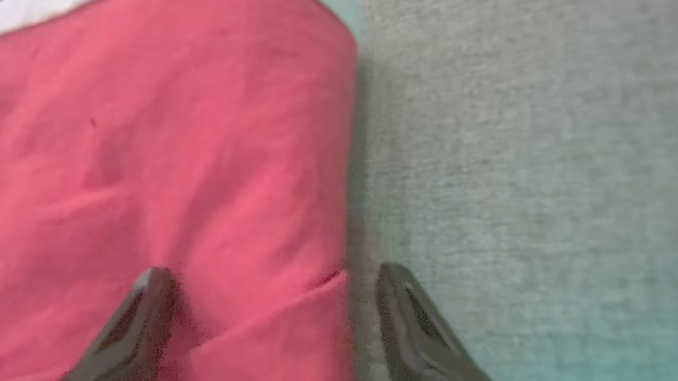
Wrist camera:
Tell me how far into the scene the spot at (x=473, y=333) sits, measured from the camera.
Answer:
90 mm
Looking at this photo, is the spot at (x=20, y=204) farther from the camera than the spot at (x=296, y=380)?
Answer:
yes
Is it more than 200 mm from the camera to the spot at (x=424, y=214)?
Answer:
no
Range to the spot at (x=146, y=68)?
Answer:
105 mm
